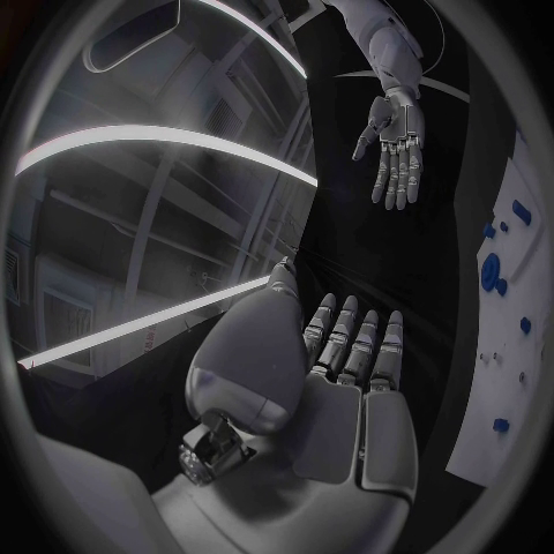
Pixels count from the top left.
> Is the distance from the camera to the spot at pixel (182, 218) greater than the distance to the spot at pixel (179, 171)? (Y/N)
Y.
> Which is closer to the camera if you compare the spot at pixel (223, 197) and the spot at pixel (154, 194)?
The spot at pixel (154, 194).
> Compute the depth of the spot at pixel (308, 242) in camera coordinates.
4.8 feet.
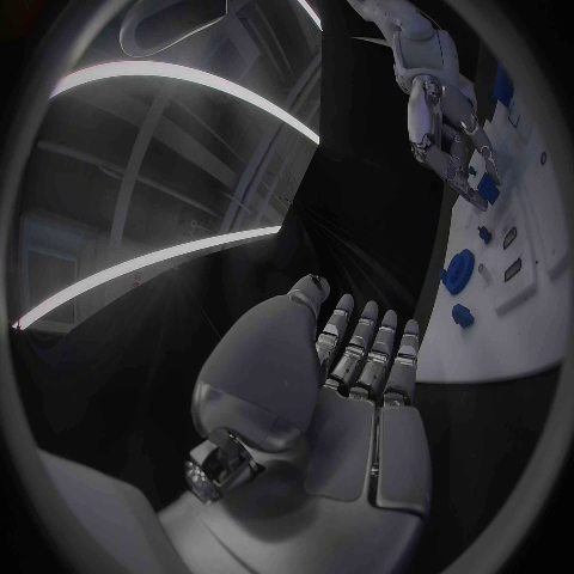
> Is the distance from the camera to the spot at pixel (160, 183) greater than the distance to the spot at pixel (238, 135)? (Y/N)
N.
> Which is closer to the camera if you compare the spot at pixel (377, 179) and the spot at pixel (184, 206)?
The spot at pixel (377, 179).
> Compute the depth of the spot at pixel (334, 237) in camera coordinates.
3.9 feet.
